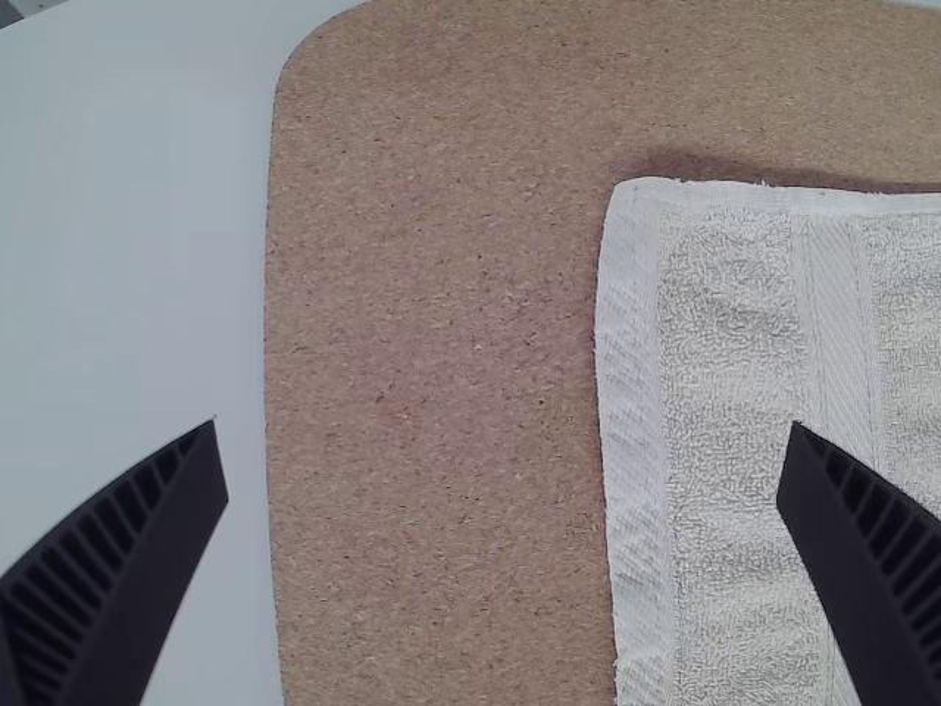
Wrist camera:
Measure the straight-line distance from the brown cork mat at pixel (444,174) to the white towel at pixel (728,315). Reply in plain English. Roughly 97 mm in a straight line.
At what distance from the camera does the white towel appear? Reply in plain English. Its depth is about 235 mm.
